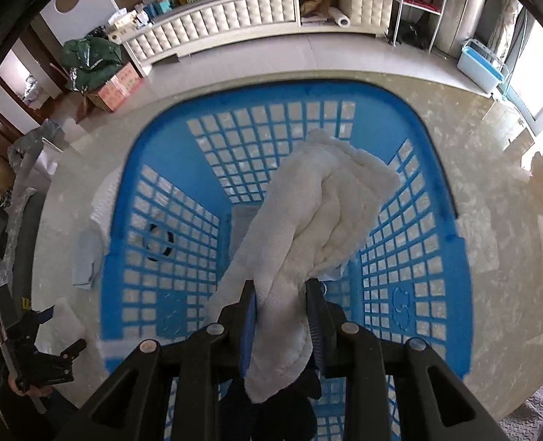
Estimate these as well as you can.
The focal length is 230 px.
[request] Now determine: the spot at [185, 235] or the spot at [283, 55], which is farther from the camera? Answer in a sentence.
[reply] Ranking the spot at [185, 235] and the spot at [283, 55] by depth, the farther comes out as the spot at [283, 55].
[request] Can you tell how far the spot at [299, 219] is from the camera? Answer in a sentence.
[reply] Measured from the camera, the spot at [299, 219] is 11.2 cm away.
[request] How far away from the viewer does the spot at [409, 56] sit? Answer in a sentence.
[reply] Along the camera's viewing axis, the spot at [409, 56] is 87.6 cm out.
